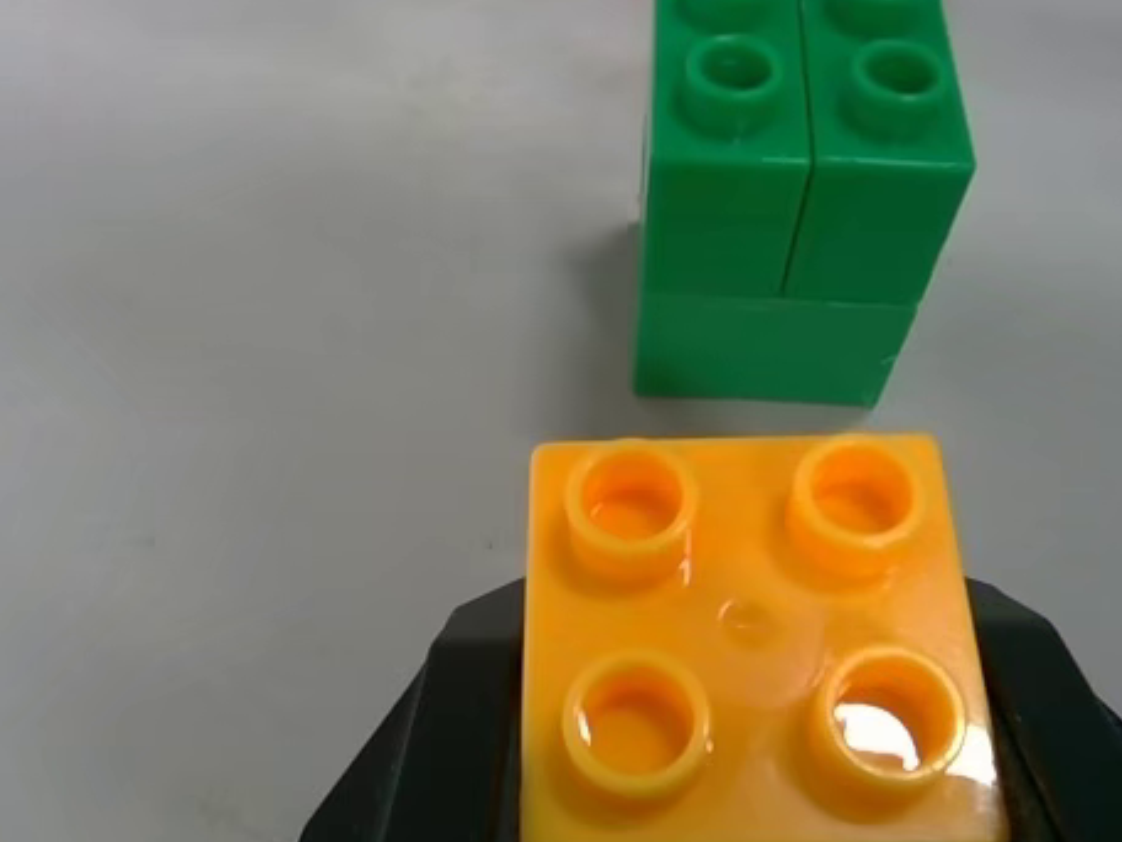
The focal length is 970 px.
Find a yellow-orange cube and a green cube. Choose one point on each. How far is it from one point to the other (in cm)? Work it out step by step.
Yellow-orange cube: pixel (756, 710), depth ≈ 7.0 cm
Green cube: pixel (729, 144), depth ≈ 9.6 cm
Gap in the image plane ≈ 5.2 cm
Depth gap = 9.6 − 7.0 = 2.6 cm
Total distance = √(gap in the image plane² + depth gap²) = √(5.2² + 2.6²) = 5.8 cm
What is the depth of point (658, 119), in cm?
9.8
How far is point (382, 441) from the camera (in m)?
0.12
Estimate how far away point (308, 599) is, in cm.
11.0
